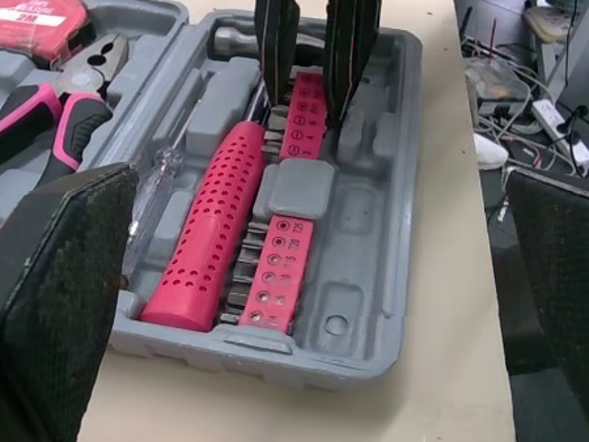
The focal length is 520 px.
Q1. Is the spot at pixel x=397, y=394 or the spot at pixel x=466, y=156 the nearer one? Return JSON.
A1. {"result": "spot at pixel x=397, y=394"}

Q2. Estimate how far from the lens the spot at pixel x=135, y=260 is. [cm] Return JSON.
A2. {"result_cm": 18.9}

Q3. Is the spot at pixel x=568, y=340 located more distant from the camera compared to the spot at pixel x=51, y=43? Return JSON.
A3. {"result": false}

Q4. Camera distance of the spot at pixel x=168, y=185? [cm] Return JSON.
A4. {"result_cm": 21.3}

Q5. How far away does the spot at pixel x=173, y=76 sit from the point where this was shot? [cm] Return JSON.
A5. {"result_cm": 24.0}

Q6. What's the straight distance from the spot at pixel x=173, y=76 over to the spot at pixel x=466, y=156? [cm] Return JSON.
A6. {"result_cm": 14.3}

